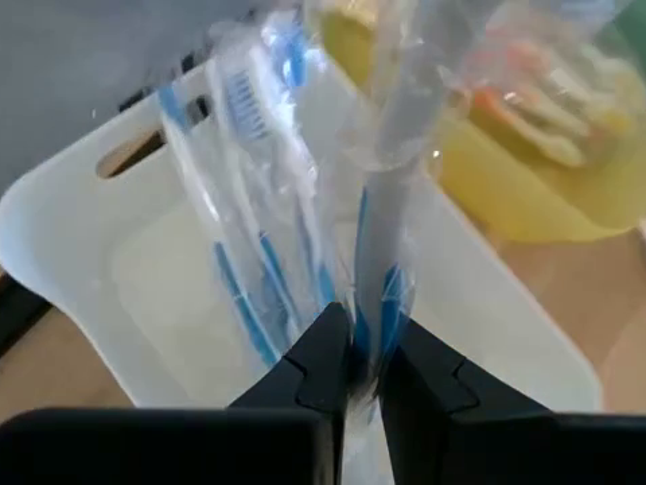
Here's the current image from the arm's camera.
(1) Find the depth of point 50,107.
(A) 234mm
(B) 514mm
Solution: (A) 234mm
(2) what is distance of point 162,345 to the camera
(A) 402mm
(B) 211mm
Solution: (B) 211mm
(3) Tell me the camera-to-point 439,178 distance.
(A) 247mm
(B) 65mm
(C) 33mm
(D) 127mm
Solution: (A) 247mm
